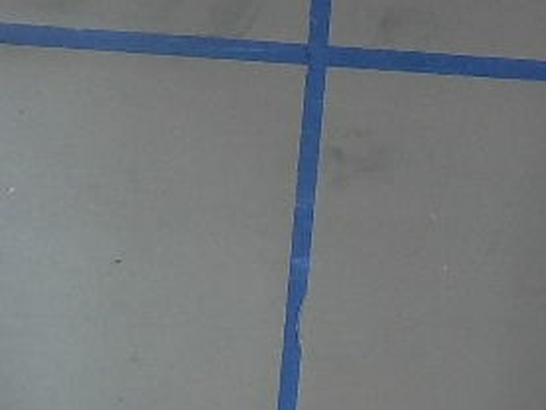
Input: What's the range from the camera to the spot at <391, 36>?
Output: 0.452 m
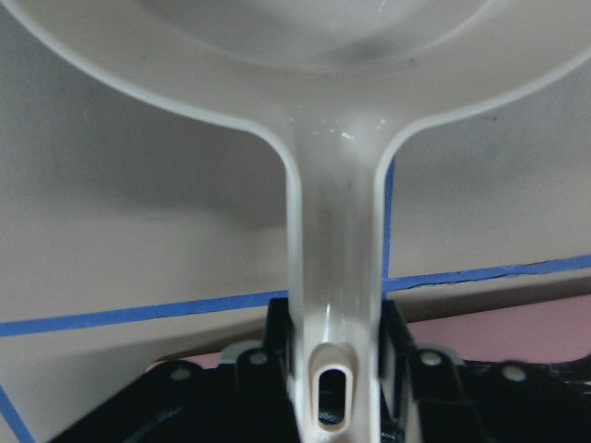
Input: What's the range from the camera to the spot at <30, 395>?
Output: 0.240 m
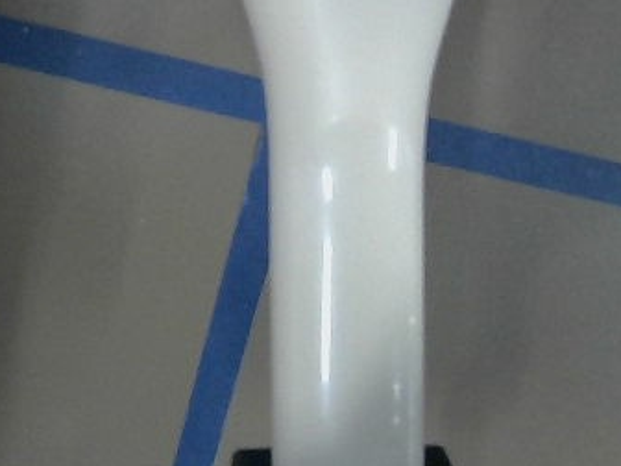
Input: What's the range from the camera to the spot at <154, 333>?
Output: 0.201 m
